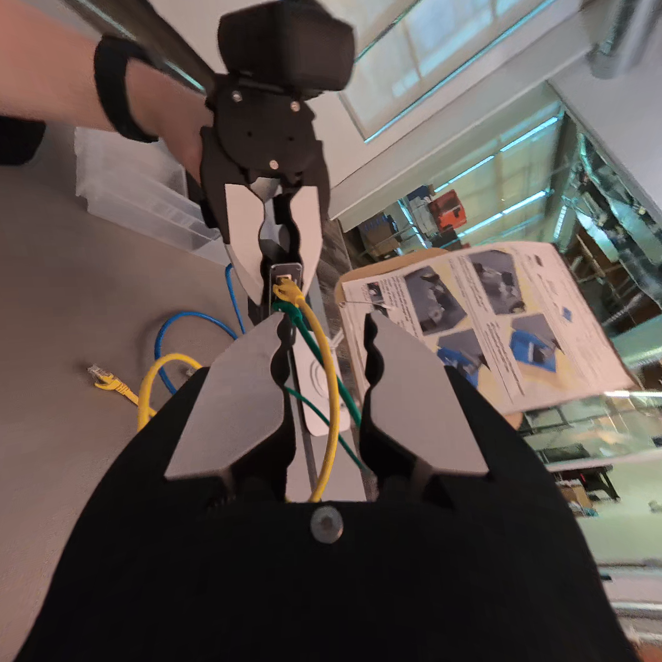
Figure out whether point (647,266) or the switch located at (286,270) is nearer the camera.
switch located at (286,270)
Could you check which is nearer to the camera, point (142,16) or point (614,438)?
point (142,16)
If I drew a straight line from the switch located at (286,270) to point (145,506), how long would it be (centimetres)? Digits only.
18.4
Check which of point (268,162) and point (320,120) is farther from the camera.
point (320,120)
